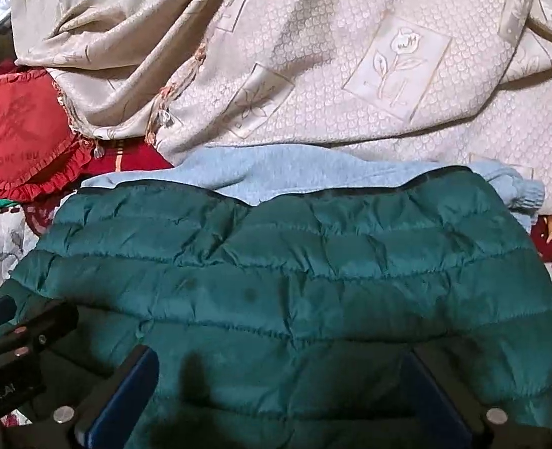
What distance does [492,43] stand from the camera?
308 mm

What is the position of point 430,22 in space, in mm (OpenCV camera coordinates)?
(238, -329, 366)

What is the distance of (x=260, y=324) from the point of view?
0.15 metres

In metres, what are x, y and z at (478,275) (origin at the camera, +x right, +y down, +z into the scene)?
(0.122, 0.027, 0.155)

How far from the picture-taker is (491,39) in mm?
306

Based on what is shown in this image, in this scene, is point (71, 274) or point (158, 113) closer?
point (71, 274)

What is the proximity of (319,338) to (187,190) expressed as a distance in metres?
0.18

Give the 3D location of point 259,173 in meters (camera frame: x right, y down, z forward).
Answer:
(-0.023, -0.071, 0.427)

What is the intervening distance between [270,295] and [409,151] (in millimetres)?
361

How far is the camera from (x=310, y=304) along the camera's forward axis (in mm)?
159

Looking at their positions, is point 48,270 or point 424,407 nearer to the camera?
point 424,407

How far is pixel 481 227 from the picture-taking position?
0.592 feet

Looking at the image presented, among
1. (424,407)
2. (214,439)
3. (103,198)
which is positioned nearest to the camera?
(424,407)

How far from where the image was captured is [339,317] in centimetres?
15.1

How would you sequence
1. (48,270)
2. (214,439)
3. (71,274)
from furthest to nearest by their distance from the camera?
(48,270) → (71,274) → (214,439)

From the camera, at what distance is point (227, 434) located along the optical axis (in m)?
0.11

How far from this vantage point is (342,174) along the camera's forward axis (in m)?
0.40

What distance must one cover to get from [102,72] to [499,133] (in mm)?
740

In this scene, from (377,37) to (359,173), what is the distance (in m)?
0.25

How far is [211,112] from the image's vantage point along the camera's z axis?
45.6 centimetres

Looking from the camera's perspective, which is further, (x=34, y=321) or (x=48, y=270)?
(x=48, y=270)

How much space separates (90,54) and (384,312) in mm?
629

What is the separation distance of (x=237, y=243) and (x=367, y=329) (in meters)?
0.10
